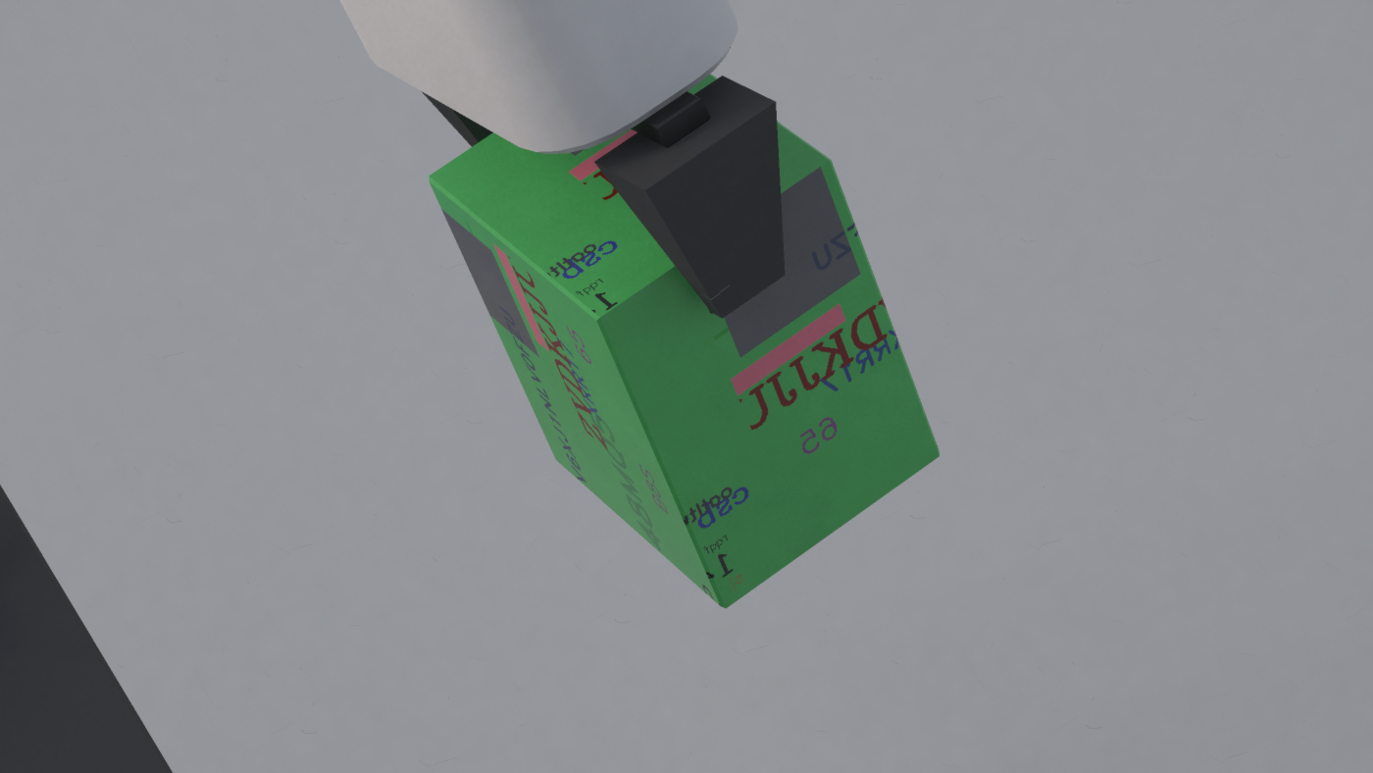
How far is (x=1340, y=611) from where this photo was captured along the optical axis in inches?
106.65

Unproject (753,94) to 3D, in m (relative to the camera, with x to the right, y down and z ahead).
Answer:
(0.015, -0.063, 0.898)

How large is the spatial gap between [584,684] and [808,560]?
0.614ft

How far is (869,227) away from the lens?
301.2 cm

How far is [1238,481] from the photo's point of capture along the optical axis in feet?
9.204

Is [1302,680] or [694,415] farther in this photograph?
[1302,680]

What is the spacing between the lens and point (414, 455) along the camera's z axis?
110.82 inches

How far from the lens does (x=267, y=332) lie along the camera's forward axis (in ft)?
9.556

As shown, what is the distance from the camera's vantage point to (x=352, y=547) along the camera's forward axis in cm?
274.4

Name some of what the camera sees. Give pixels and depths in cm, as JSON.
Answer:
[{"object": "box", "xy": [683, 380], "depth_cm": 93.8}]

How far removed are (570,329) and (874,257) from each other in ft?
6.728

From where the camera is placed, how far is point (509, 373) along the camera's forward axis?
288.2cm

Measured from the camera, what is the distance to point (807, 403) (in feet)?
3.155

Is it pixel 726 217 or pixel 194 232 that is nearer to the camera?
pixel 726 217

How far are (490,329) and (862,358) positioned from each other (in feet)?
6.436

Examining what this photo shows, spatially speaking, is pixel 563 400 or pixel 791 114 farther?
pixel 791 114

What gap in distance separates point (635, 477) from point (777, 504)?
0.034 m

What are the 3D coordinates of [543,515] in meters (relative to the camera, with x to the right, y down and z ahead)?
(-0.095, 0.086, 2.770)
